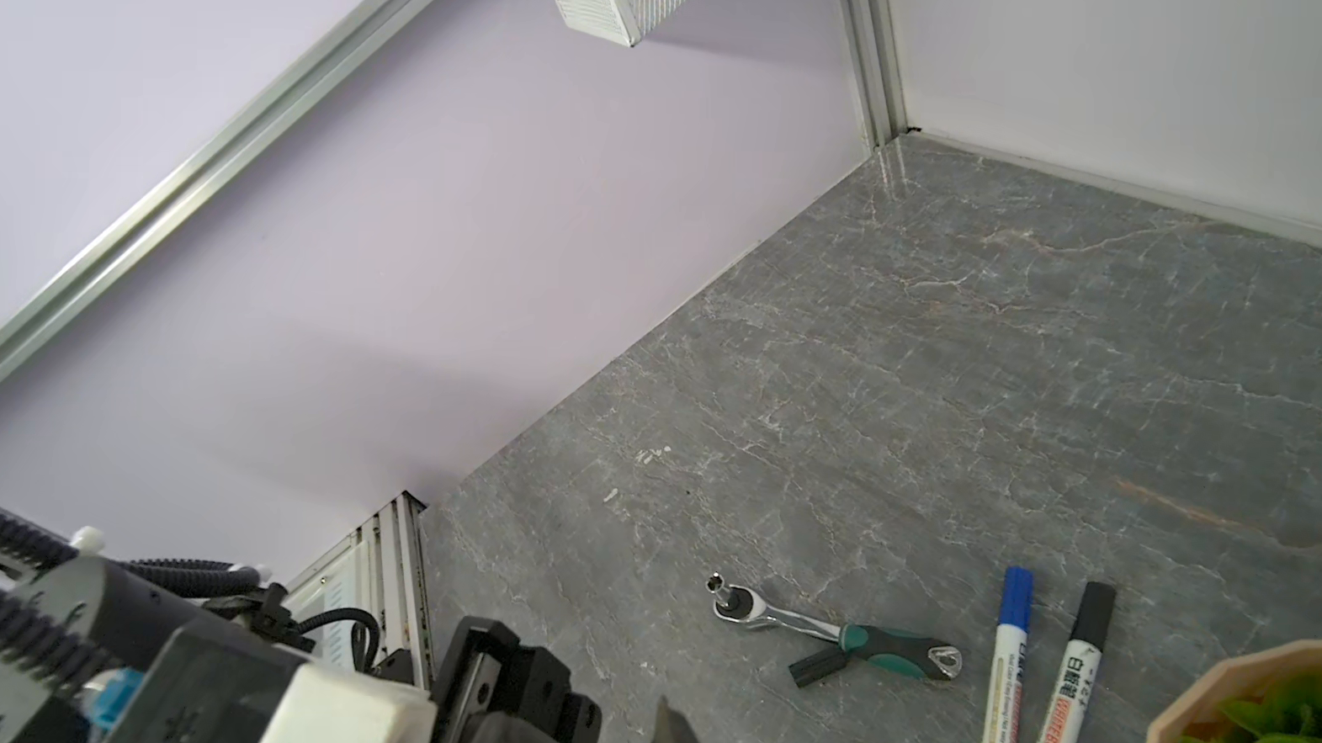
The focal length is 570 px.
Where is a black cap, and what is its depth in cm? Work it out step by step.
Position in the image: (1098, 597)
Edges: (1087, 642), (1103, 583)
Size in the image = √((1103 − 1087)² + (642 − 583)²) = 61 px
True size ≈ 3.3 cm
Distance = focal length × true size ÷ size in the image = 570 × 3.3 ÷ 61 = 30.8 cm
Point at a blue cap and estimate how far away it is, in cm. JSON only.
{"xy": [1020, 579], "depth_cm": 33.3}
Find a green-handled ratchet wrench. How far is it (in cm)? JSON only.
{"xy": [919, 656], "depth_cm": 33.2}
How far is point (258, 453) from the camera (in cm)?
64.1
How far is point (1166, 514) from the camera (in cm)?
32.4
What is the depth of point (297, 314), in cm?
57.6
